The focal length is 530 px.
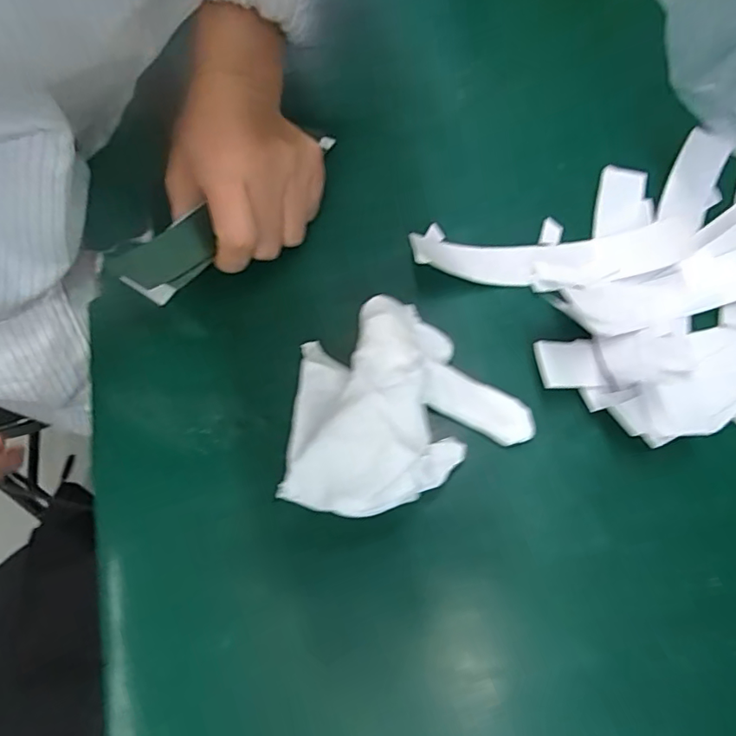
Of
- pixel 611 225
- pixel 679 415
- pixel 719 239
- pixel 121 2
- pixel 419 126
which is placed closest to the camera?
pixel 121 2

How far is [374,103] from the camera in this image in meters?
0.354

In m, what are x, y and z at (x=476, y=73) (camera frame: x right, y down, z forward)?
(0.071, -0.190, 0.361)

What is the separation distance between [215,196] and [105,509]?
155 millimetres

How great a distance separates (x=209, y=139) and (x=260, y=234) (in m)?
0.050

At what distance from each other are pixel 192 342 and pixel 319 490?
113 millimetres

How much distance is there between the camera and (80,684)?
16.67 inches

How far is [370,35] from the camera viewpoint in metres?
0.380

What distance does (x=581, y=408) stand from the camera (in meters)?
0.253

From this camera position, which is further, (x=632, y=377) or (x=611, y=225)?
(x=611, y=225)

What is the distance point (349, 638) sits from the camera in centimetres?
23.8

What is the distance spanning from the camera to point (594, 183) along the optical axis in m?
0.302

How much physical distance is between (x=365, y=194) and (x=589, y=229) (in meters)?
0.128

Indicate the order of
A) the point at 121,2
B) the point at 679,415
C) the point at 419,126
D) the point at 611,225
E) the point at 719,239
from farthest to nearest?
the point at 419,126 → the point at 611,225 → the point at 719,239 → the point at 679,415 → the point at 121,2

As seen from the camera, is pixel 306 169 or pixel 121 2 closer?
pixel 121 2

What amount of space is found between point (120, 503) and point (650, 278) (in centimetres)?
28.8

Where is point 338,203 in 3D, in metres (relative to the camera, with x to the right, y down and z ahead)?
(-0.016, -0.093, 0.317)

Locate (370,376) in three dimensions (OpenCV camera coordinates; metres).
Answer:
(0.001, 0.004, 0.233)

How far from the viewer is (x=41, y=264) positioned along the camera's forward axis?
11.17 inches

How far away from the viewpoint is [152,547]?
0.806ft

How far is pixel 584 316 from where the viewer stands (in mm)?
271

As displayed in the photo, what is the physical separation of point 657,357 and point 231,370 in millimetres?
213

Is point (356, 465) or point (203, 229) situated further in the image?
point (203, 229)
